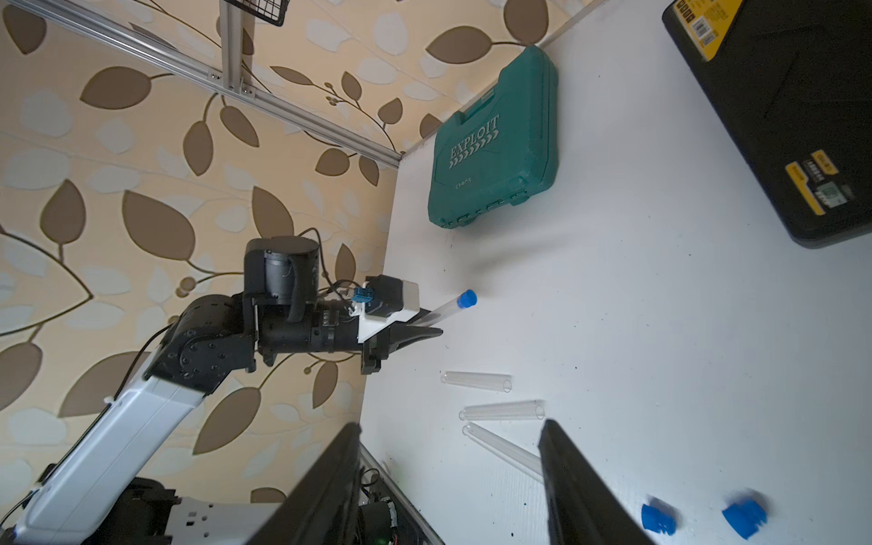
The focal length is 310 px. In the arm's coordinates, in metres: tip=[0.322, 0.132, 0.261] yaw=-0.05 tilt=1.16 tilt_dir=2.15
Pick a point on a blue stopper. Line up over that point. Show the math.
Blue stopper: pixel (658, 521)
Going straight down, the gripper lands at: (714, 415)
Error right in the picture ≈ -0.052 m
Error up in the picture ≈ -0.074 m
Picture right, in the arm's axes = (cos(yaw), sin(yaw)) = (cos(-0.05), sin(-0.05)) = (0.999, -0.050)
Picture up, in the arm's axes = (-sin(yaw), cos(yaw)) = (0.050, 0.999)
Move = error right × picture right + error up × picture up = -0.052 × (0.999, -0.050) + (-0.074) × (0.050, 0.999) = (-0.056, -0.071) m
Goal = tip + move = (0.322, 0.132) + (-0.056, -0.071) = (0.266, 0.061) m
Length of the move = √((-0.056)² + (-0.071)²) = 0.090 m
Lined up to begin with (within 0.02 m)? 0.090 ≥ 0.02, so no
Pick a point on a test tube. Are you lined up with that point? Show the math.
Test tube: pixel (486, 381)
Going straight down, the gripper lands at: (714, 415)
Error right in the picture ≈ -0.248 m
Error up in the picture ≈ 0.030 m
Picture right, in the arm's axes = (cos(yaw), sin(yaw)) = (cos(-0.05), sin(-0.05)) = (0.999, -0.050)
Picture up, in the arm's axes = (-sin(yaw), cos(yaw)) = (0.050, 0.999)
Move = error right × picture right + error up × picture up = -0.248 × (0.999, -0.050) + 0.030 × (0.050, 0.999) = (-0.246, 0.042) m
Goal = tip + move = (0.322, 0.132) + (-0.246, 0.042) = (0.076, 0.174) m
Length of the move = √((-0.246)² + 0.042²) = 0.250 m
Lined up (within 0.02 m)? 0.250 ≥ 0.02, so no
